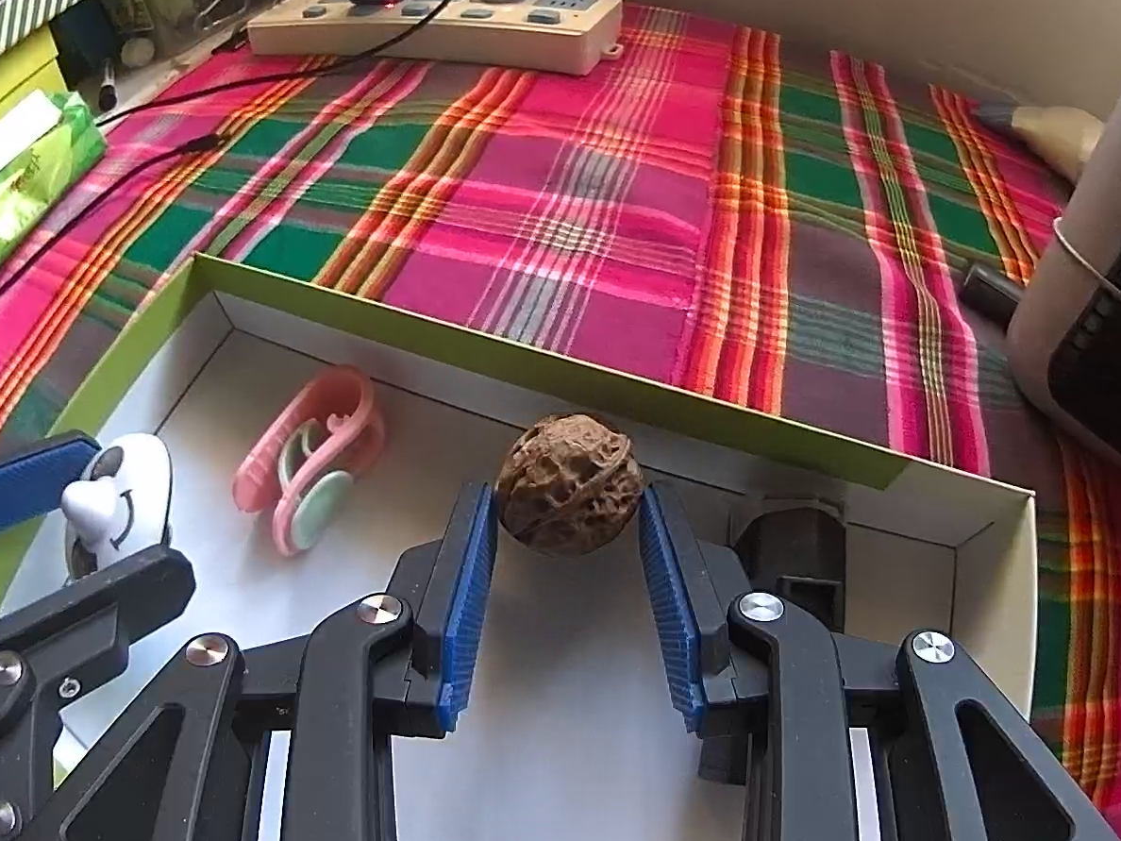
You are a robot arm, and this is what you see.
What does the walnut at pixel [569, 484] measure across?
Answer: 2.9 centimetres.
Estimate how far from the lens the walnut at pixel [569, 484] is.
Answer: 10.9 centimetres.
